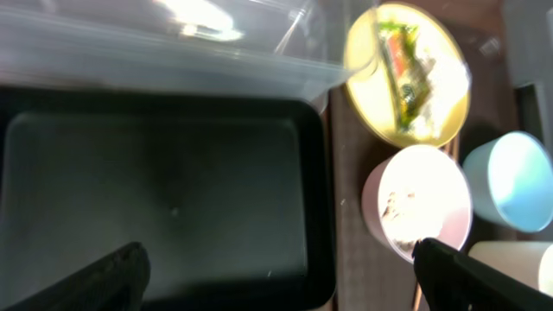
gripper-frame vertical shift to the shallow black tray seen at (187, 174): 5.5 cm down
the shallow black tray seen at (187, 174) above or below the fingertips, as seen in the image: above
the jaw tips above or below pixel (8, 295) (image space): above
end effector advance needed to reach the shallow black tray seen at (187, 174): 15.1 cm
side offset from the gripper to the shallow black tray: 8.3 cm left
